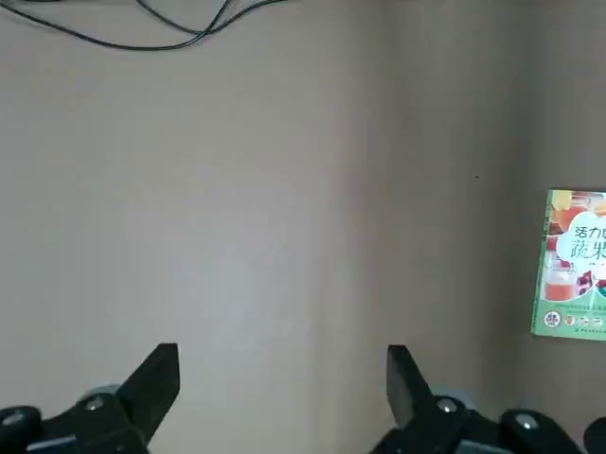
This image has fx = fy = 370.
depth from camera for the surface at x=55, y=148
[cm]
59.1 cm

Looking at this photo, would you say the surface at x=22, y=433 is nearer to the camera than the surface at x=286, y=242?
Yes

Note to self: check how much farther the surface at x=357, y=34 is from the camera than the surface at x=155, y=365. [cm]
44.9 cm

